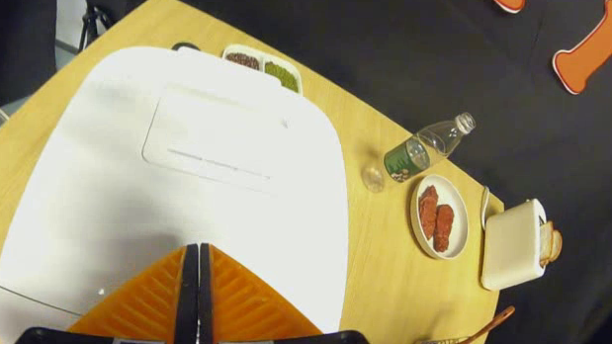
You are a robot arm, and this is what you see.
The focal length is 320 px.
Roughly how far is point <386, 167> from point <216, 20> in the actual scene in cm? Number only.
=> 47.4
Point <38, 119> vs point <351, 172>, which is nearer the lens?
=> point <38, 119>
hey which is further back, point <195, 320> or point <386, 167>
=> point <386, 167>
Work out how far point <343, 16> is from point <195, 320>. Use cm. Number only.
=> 60.3
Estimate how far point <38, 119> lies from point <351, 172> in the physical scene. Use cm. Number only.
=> 51.6
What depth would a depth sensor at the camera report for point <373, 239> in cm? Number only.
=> 52.5
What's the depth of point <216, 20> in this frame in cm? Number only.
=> 57.2
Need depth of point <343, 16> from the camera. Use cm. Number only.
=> 53.9
